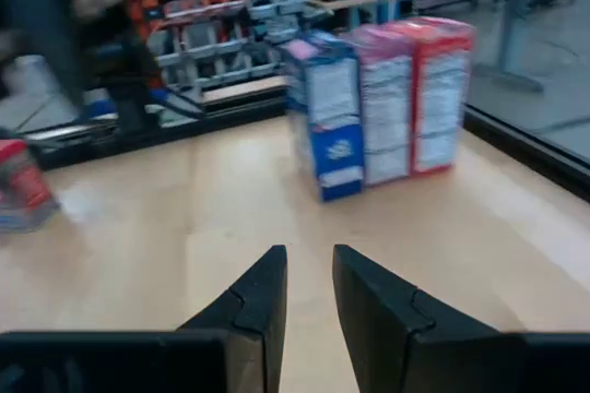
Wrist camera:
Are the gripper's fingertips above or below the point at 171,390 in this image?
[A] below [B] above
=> B
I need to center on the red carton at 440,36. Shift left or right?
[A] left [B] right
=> B
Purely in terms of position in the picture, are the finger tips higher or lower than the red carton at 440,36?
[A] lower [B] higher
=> A
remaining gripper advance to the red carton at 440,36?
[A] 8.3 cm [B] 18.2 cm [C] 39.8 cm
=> B
